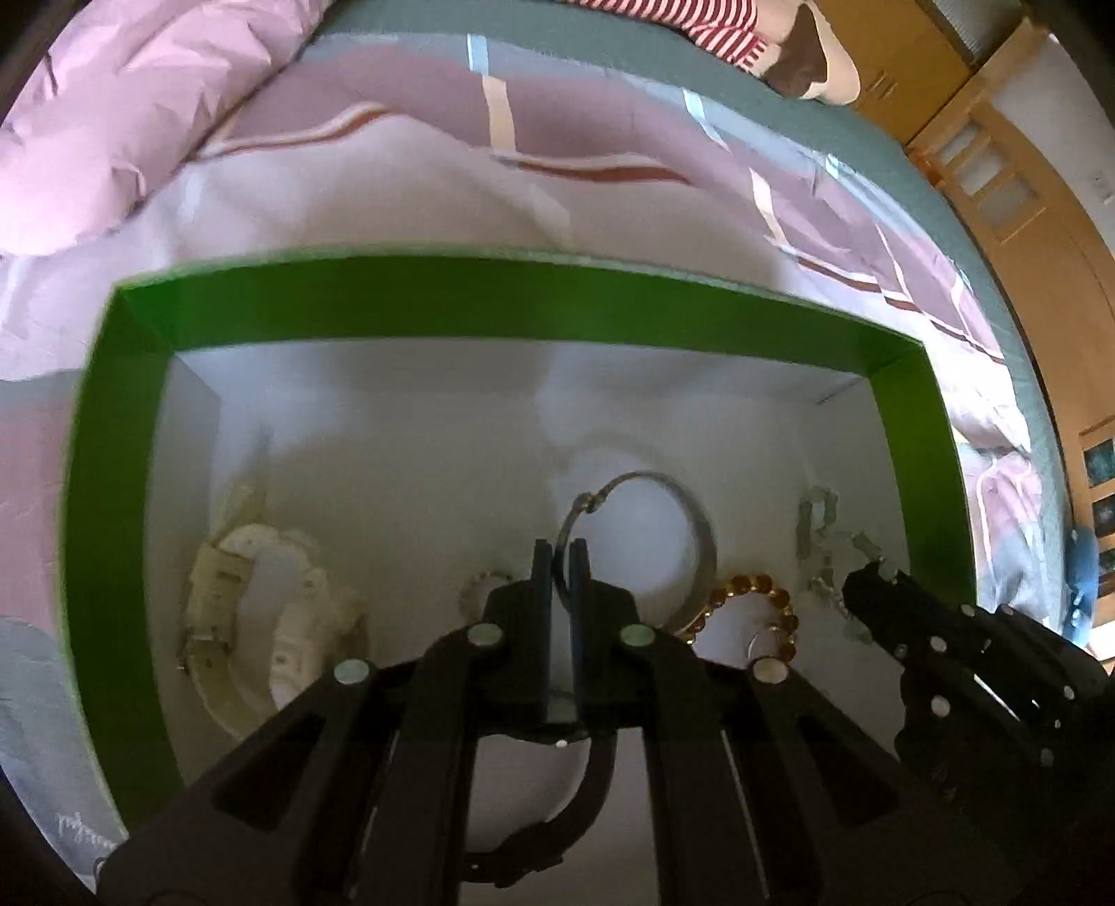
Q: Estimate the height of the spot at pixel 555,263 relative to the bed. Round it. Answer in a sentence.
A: Measured up from the bed, the spot at pixel 555,263 is at 7 cm.
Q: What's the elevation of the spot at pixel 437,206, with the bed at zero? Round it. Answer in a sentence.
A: The spot at pixel 437,206 is 0 cm above the bed.
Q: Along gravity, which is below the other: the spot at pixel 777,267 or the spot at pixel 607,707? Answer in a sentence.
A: The one that's lower is the spot at pixel 777,267.
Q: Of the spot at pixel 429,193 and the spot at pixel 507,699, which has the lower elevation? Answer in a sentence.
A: Of the spot at pixel 429,193 and the spot at pixel 507,699, the spot at pixel 429,193 is lower.
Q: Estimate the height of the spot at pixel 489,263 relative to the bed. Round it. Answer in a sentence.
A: Measured up from the bed, the spot at pixel 489,263 is at 7 cm.
